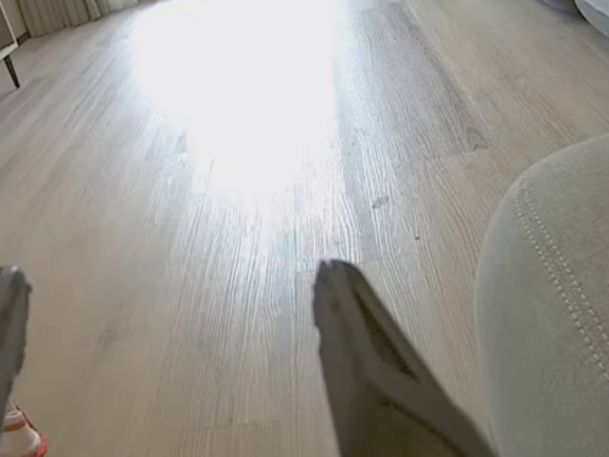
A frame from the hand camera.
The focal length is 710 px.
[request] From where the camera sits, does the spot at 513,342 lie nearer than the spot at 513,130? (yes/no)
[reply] Yes.
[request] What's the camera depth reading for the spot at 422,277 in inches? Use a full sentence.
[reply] From the viewpoint of this photo, the spot at 422,277 is 40.6 inches away.
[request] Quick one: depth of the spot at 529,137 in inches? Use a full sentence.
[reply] Along the camera's viewing axis, the spot at 529,137 is 51.4 inches out.
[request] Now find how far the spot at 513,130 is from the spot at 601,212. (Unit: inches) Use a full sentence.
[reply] The estimated distance from the spot at 513,130 to the spot at 601,212 is 36.6 inches.
